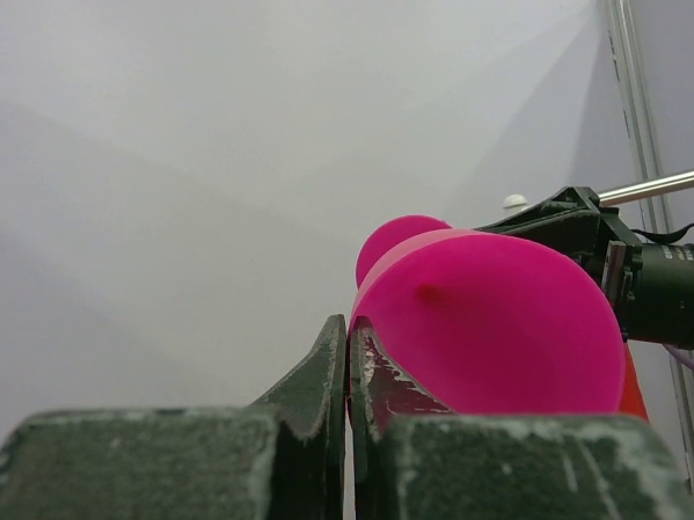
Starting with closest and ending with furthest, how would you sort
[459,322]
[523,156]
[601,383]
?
[601,383]
[459,322]
[523,156]

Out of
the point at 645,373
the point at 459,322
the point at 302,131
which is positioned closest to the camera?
the point at 459,322

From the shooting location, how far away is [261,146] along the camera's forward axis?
558mm

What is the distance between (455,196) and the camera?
657 millimetres

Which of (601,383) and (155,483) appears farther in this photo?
(601,383)

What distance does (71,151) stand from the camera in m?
0.49

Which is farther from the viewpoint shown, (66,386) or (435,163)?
(435,163)

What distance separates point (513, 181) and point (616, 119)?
284 mm

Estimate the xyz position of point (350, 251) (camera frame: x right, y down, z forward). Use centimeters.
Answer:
(0.5, -1.0, 58.9)

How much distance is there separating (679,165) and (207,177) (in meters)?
0.78

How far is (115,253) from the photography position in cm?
49.8

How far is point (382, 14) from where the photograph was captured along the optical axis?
0.64 m

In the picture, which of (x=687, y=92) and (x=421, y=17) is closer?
(x=421, y=17)

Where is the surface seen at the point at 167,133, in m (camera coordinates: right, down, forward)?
(-0.205, -0.144, 0.521)

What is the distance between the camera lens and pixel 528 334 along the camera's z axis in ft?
0.54

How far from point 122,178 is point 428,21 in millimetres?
483

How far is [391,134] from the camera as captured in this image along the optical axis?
0.63 meters

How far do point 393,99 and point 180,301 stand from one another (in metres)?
0.39

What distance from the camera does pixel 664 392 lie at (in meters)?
0.80

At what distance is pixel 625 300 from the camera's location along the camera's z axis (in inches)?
8.77

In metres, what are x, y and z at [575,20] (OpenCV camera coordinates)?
(0.403, -0.424, 0.788)
